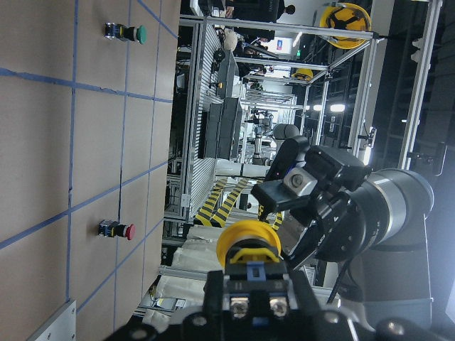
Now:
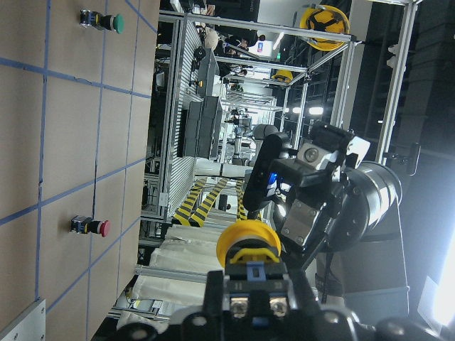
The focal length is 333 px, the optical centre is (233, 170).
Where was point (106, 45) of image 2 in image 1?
[129, 55]
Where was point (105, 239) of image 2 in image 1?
[130, 242]
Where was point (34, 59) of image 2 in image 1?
[63, 73]
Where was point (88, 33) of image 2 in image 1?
[113, 44]
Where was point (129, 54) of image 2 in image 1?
[151, 61]
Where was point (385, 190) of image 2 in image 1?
moved
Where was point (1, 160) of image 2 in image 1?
[35, 171]
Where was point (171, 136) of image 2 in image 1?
[192, 137]
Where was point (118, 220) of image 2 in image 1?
[142, 223]
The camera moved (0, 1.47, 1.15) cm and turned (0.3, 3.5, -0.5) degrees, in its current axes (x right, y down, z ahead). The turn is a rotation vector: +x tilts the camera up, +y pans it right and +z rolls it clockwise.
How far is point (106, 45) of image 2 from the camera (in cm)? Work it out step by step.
Match in image 1: (129, 55)
Lens distortion: small
Corrected for the turn = (129, 55) rotated by (-0.3, -3.5, 0.5) degrees = (107, 54)
Parallax in y = 54 - 45 = 9 px, too small to triangulate
Estimated depth ≈ 81.1 cm
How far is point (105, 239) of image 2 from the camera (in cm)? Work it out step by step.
Match in image 1: (130, 242)
Lens distortion: small
Corrected for the turn = (130, 242) rotated by (-0.3, -3.5, 0.5) degrees = (106, 244)
Parallax in y = 244 - 239 = 5 px, too small to triangulate
Estimated depth ≈ 96.5 cm
